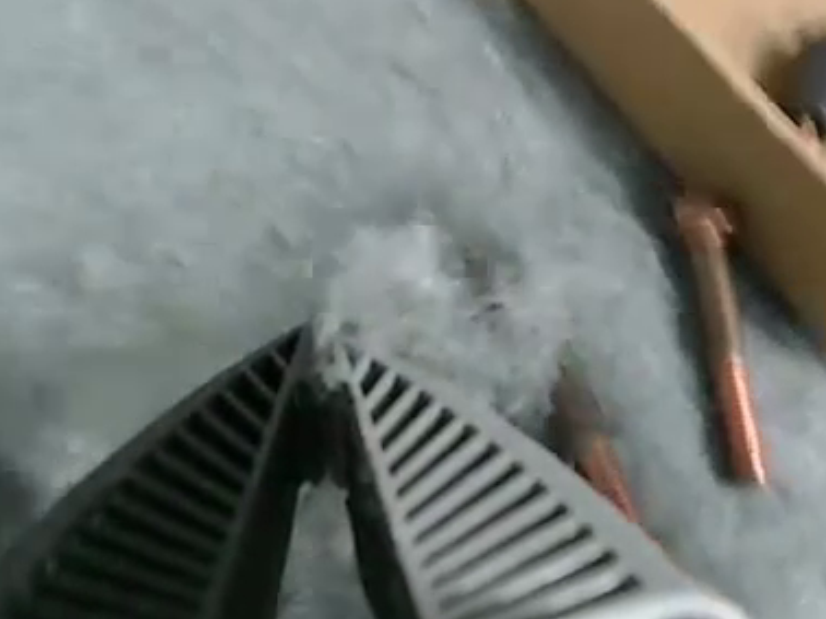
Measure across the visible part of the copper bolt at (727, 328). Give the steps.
Actual size ≈ 7.4 cm
Endpoints: (699, 198), (762, 487)
Size in pixels = √((762 - 699)² + (487 - 198)²) = 296 px
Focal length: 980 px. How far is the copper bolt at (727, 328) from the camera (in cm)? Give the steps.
Depth = focal length · actual size / size in pixels = 980 · 7.4 / 296 = 24.5 cm
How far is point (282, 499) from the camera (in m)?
0.11
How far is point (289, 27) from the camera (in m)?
0.28
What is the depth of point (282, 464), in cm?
11.2
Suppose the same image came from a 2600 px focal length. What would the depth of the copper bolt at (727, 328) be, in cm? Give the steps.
Depth = focal length · actual size / size in pixels = 2600 · 7.4 / 296 = 65.0 cm
